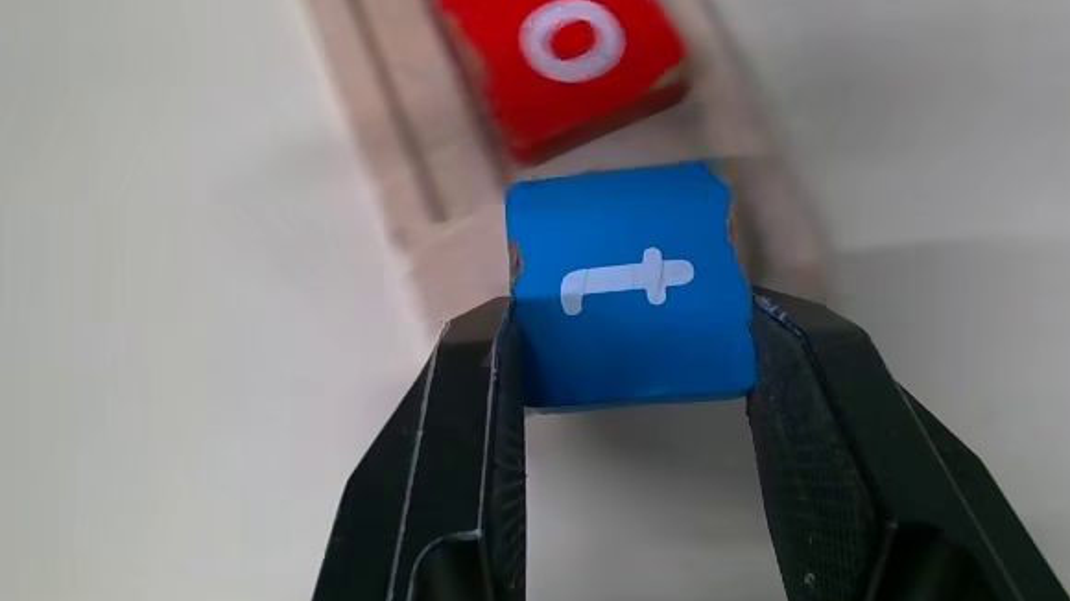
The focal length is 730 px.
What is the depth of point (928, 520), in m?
0.059
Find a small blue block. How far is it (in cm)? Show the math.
Location: (631, 297)
Edge pixels: (515, 300), (745, 276)
Size in the image = √((745 - 515)² + (300 - 276)²) = 231 px
Physical size ≈ 2.9 cm
Depth = focal length · physical size / size in the image = 730 · 2.9 / 231 = 9.2 cm
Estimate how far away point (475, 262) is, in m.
0.127
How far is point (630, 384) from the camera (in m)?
0.091
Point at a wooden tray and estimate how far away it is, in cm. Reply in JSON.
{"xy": [439, 172], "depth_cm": 13.0}
